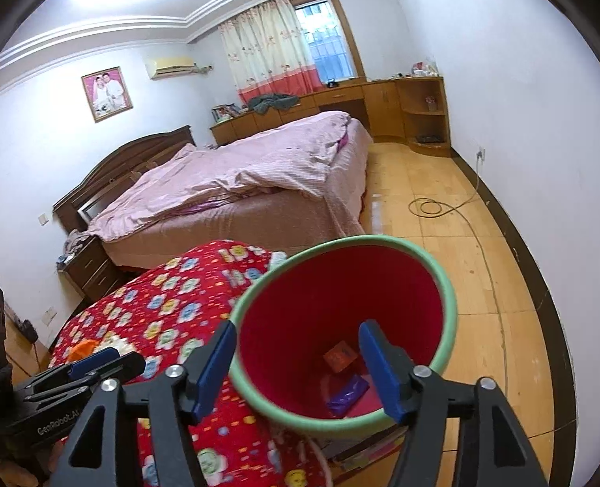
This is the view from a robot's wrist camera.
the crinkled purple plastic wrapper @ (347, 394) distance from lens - 34 centimetres
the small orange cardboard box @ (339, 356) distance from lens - 40 centimetres
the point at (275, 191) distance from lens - 89 centimetres
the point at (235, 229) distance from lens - 98 centimetres
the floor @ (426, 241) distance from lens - 113 centimetres
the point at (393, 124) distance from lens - 247 centimetres
